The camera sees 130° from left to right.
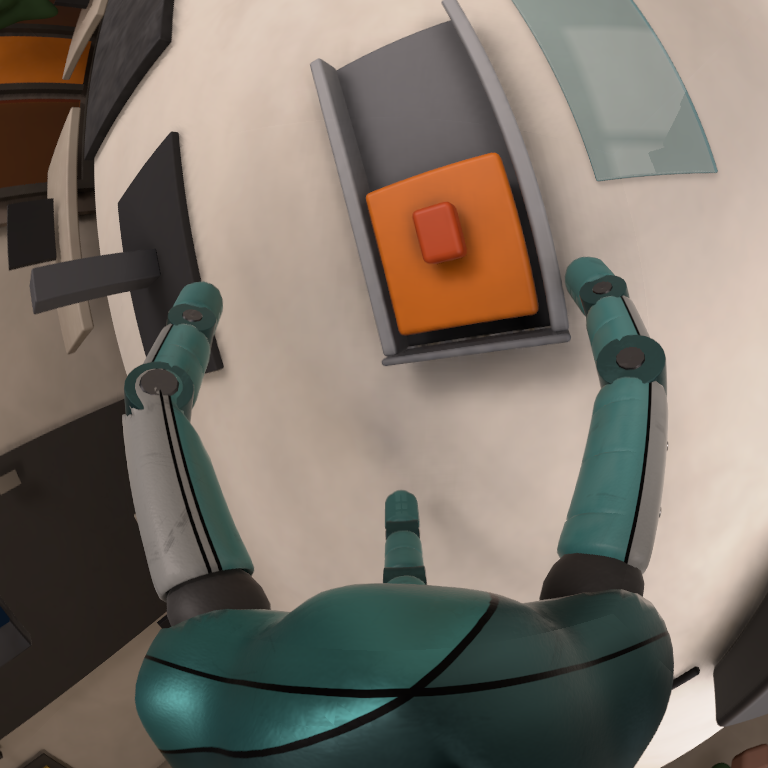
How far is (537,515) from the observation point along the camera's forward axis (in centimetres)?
18.5

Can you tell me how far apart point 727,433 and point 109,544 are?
6.947ft

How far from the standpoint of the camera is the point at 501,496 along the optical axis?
0.193 metres

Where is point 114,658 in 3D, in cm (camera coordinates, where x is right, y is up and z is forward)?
(-153.0, -155.8, 102.3)

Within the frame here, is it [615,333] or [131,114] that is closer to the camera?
[615,333]

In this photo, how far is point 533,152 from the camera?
0.125m

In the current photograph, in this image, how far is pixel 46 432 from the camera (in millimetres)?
1064

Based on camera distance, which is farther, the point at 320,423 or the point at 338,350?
the point at 320,423

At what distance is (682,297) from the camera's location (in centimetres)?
11.4

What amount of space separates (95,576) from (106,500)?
0.430 metres

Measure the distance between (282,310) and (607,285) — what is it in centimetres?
19.6

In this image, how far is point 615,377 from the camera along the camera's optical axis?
2.57 inches

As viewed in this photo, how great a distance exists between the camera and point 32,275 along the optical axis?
6.09 inches

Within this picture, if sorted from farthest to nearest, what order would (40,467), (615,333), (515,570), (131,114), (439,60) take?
(40,467)
(131,114)
(515,570)
(439,60)
(615,333)

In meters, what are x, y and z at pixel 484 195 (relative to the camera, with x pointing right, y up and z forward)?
(0.041, 0.078, 0.121)

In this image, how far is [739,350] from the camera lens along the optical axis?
0.339 feet

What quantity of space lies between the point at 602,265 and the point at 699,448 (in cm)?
12.6

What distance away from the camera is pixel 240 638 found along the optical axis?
3.3cm

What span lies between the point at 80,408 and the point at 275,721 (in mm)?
1984

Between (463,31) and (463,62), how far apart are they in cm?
2.1

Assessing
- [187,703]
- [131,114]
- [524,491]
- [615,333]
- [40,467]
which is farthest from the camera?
[40,467]

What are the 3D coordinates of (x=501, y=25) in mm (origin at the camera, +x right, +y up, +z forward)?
(63, 192, 100)

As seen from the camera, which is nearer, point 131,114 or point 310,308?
point 310,308
